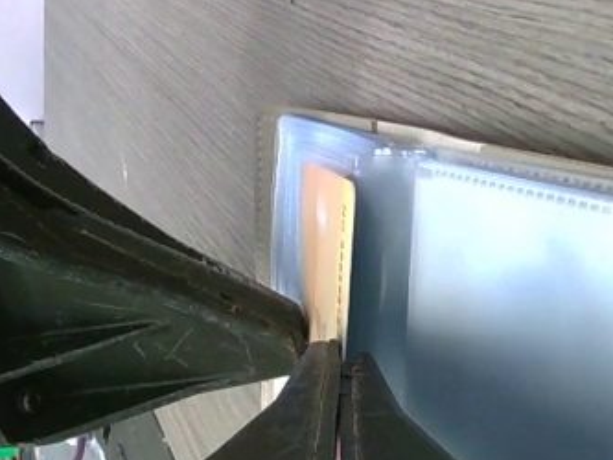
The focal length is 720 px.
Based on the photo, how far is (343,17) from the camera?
18.7 cm

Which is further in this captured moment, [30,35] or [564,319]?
[30,35]

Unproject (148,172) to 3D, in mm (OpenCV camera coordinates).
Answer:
(-77, -28, 364)

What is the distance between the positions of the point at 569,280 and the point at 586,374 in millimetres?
15

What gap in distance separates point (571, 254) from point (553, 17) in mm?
43

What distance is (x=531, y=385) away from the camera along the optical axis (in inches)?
4.57

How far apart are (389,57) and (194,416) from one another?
20.4 cm

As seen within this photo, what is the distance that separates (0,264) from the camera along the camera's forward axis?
0.169m

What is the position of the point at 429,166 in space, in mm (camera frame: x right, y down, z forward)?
(24, -12, 138)

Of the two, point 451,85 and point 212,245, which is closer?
point 451,85

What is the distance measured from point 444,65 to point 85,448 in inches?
19.35

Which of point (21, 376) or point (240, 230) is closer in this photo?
point (21, 376)

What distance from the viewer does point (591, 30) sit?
115 millimetres

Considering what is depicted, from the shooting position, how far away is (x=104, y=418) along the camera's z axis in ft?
0.618

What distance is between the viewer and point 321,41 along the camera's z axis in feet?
0.648

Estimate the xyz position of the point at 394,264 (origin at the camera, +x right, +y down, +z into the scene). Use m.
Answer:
(0.019, 0.007, 0.152)

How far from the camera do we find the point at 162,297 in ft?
0.568

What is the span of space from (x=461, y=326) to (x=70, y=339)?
98 mm

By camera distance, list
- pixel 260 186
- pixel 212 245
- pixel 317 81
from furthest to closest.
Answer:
pixel 212 245
pixel 260 186
pixel 317 81

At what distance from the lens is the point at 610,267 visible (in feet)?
0.333

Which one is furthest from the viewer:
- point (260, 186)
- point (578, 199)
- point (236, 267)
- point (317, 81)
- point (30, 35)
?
point (30, 35)

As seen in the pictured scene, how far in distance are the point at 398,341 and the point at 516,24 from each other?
67 millimetres

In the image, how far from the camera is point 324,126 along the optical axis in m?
0.184
